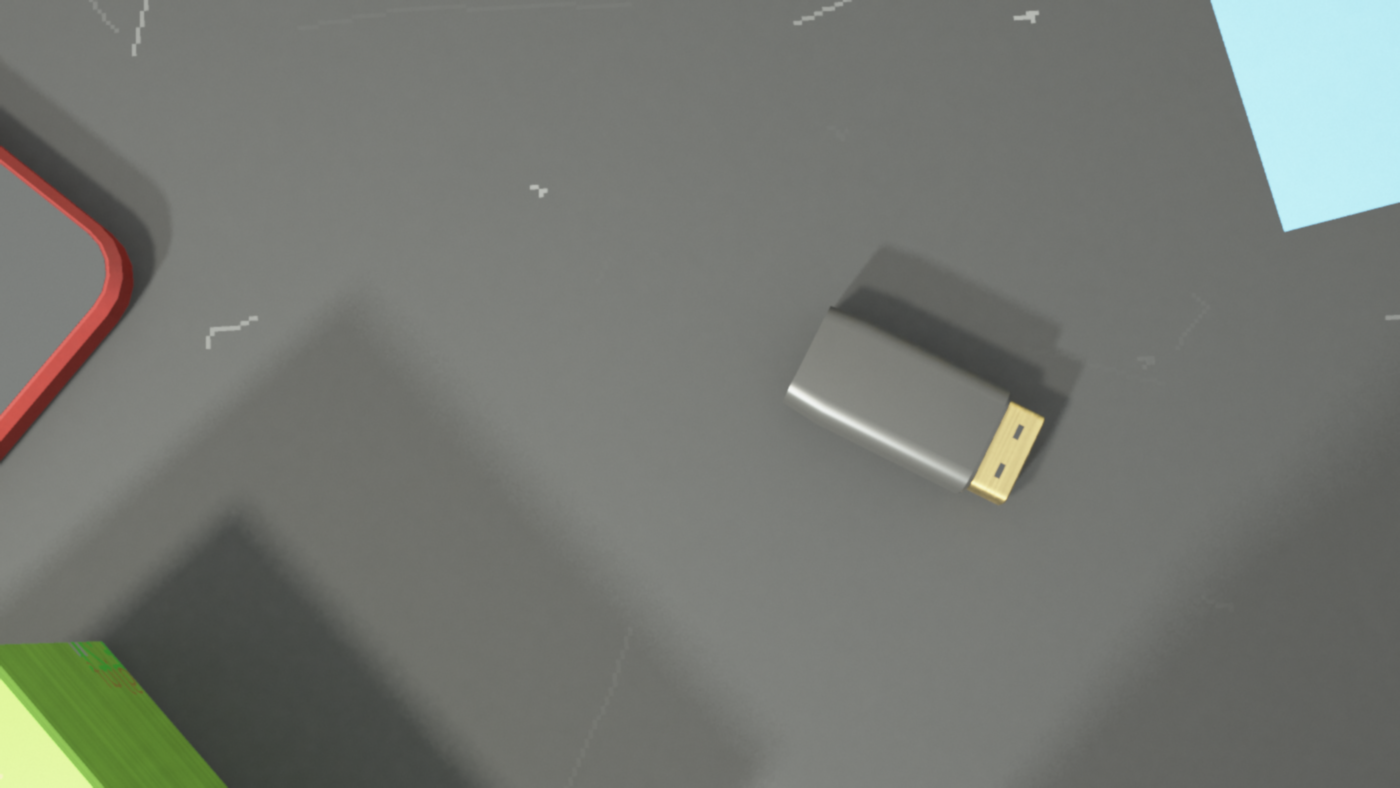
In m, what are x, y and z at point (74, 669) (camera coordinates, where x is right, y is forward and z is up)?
(-0.089, 0.231, -0.039)

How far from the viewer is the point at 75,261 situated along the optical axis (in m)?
0.252

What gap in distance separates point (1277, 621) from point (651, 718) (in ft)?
0.321

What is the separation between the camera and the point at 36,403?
0.825 feet

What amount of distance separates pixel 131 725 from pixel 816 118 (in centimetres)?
13.9

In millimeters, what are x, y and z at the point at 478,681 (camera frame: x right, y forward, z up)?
(-34, 251, -44)

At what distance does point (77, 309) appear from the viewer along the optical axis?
250 millimetres

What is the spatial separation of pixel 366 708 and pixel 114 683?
1.45 inches

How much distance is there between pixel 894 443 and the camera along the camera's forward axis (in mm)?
246

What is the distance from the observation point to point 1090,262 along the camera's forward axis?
260 mm

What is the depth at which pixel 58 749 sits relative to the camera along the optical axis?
207 millimetres

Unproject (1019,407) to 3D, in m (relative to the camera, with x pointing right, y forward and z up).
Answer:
(0.049, 0.249, -0.002)

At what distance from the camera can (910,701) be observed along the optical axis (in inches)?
9.86

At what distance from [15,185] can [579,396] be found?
0.093 m

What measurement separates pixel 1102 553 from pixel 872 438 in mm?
41

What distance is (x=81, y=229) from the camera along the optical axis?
25.2 cm

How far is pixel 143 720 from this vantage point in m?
0.239
